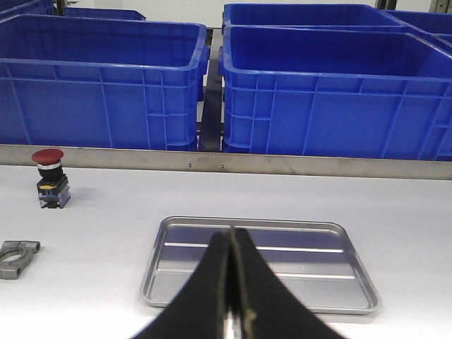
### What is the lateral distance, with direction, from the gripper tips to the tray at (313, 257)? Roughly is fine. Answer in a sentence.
To line the gripper up with the tray at (313, 257), it needs to move 0.10 m to the right.

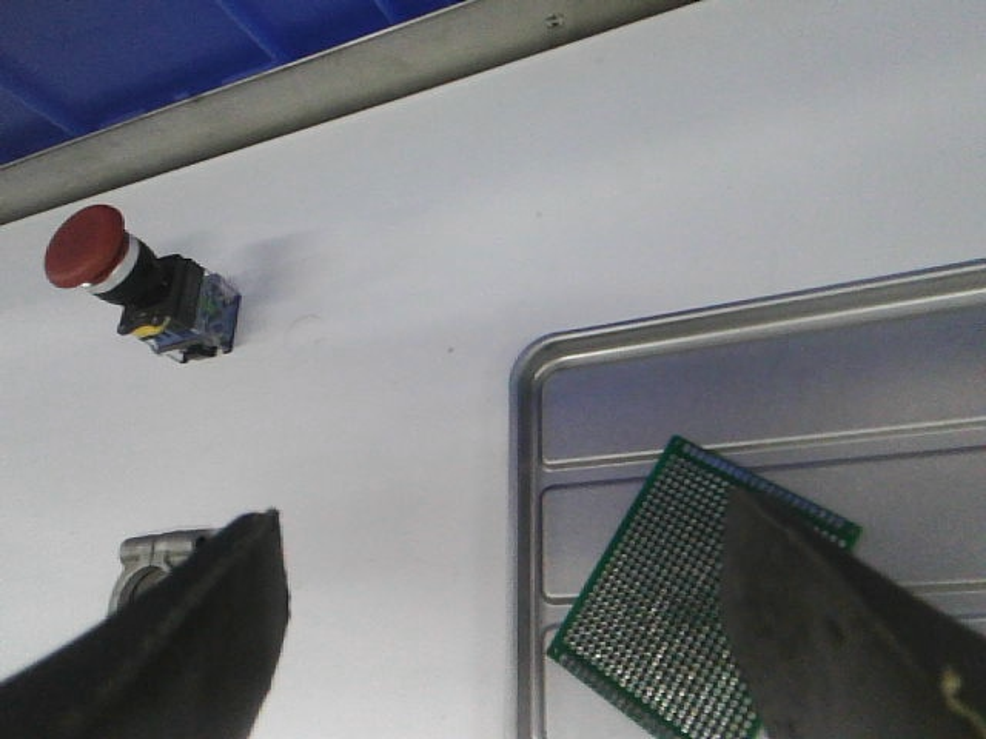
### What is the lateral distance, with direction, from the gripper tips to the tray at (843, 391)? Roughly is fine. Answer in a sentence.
To line the gripper up with the tray at (843, 391), it needs to move 0.11 m to the right.

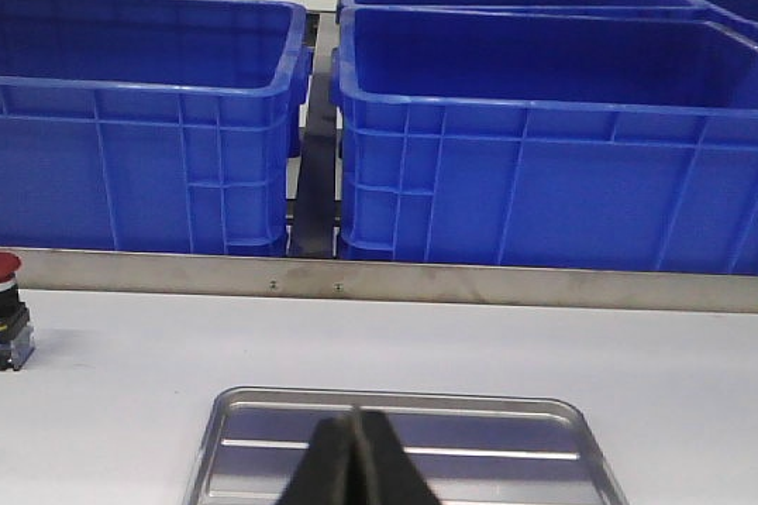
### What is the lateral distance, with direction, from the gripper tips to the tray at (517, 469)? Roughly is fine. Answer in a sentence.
To line the gripper up with the tray at (517, 469), it needs to move 0.10 m to the right.

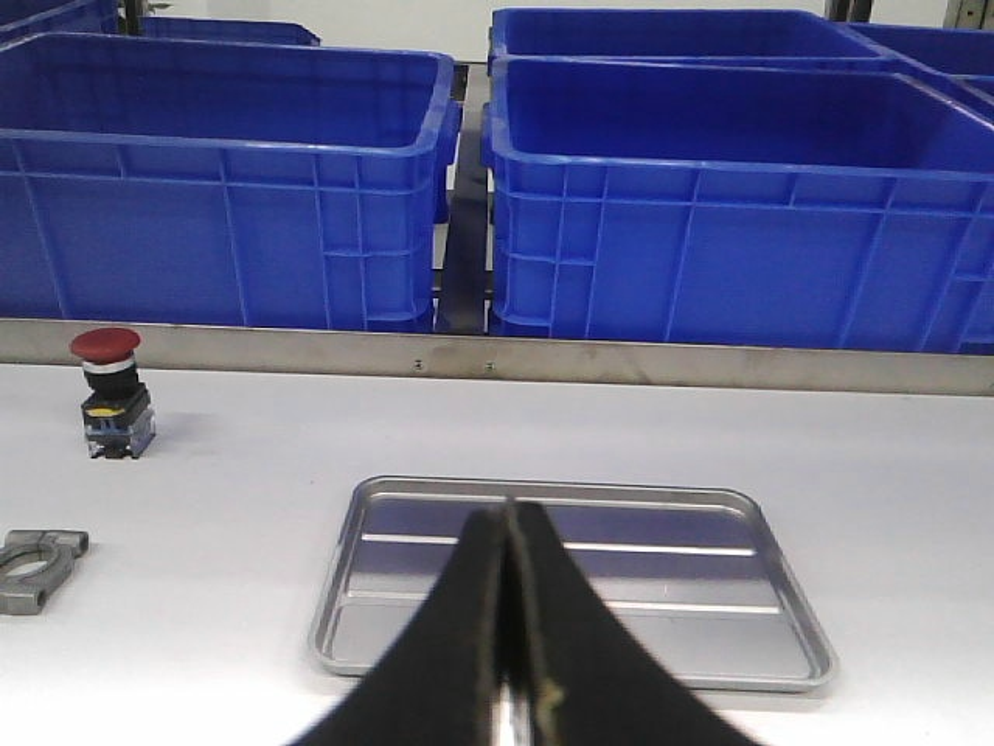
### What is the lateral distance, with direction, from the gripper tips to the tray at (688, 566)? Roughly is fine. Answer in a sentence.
To line the gripper up with the tray at (688, 566), it needs to move 0.10 m to the right.

